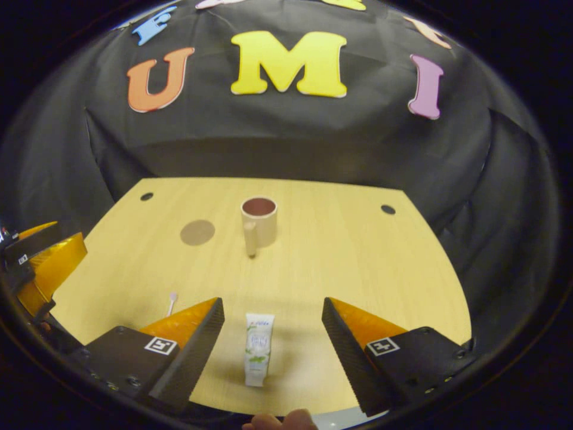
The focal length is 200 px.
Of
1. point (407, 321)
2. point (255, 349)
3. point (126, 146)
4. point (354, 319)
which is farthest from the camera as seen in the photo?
point (126, 146)

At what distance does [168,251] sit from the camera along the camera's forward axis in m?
0.40

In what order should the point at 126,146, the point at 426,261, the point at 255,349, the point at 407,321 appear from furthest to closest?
the point at 126,146 > the point at 426,261 > the point at 407,321 > the point at 255,349

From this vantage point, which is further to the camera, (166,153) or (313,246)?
(166,153)

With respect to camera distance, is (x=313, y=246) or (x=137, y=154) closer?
(x=313, y=246)

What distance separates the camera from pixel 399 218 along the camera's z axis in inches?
21.98

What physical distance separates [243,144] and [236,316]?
58.3 centimetres

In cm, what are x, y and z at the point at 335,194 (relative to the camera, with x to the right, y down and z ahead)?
(17.6, -8.3, 66.4)

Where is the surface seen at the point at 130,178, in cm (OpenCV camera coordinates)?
(-71.5, -19.9, 65.3)

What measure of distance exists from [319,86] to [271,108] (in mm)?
175

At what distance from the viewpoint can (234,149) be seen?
621mm

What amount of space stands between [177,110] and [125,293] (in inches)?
25.77

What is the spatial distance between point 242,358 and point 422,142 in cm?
85.4

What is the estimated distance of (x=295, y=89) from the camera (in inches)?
18.66

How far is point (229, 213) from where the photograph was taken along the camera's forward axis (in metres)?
0.54

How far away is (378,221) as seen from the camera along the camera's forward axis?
54.4 cm

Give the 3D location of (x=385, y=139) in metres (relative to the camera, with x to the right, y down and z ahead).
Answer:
(0.346, -0.294, 0.548)

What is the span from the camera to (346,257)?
0.43 metres

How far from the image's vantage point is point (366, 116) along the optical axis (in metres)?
0.50

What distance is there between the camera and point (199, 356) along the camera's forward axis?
6.9 centimetres

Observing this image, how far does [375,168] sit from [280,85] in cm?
46.2

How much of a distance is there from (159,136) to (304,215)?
623 millimetres

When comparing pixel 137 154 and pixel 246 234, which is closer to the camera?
pixel 246 234
